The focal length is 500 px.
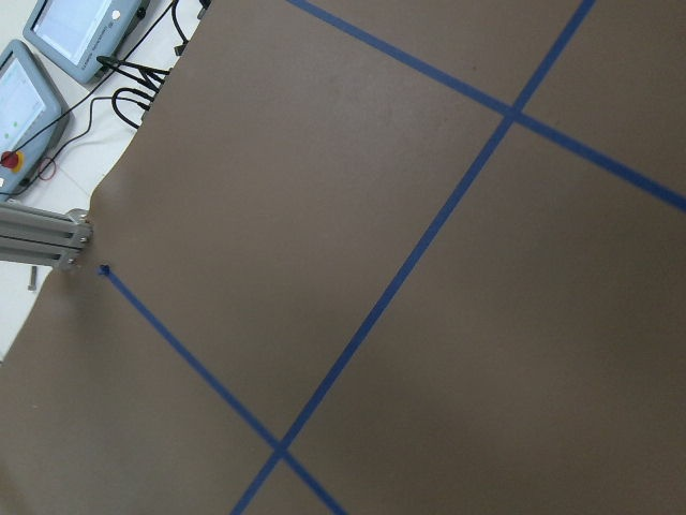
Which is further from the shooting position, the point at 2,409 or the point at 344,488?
the point at 2,409

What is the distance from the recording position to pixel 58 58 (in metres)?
0.833

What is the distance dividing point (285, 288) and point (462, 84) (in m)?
0.269

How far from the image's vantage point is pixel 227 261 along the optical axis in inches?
21.89

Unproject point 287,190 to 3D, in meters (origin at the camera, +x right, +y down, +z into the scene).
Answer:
(-0.061, -0.071, 0.537)

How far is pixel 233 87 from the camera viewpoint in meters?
0.583

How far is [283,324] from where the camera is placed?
0.519m

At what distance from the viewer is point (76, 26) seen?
821 millimetres

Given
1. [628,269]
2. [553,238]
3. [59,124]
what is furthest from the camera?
[59,124]

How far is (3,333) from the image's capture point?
84.9 cm

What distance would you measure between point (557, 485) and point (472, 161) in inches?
11.27

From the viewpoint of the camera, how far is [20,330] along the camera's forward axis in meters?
0.676

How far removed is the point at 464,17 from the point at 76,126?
0.670 meters

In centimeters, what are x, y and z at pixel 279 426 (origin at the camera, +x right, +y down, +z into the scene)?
(-6.6, 17.4, 50.6)

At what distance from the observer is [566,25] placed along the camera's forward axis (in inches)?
17.47

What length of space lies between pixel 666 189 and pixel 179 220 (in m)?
0.494

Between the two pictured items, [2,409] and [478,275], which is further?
[2,409]

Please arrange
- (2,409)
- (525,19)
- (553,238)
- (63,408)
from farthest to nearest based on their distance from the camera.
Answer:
(2,409)
(63,408)
(525,19)
(553,238)

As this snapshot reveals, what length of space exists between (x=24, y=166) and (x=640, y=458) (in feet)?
3.139

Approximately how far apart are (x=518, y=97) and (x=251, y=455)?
43.9 centimetres

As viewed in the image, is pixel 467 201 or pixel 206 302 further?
pixel 206 302

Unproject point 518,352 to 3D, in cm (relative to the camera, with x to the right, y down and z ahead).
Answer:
(14.9, 8.3, 42.6)

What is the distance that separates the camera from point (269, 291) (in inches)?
20.88
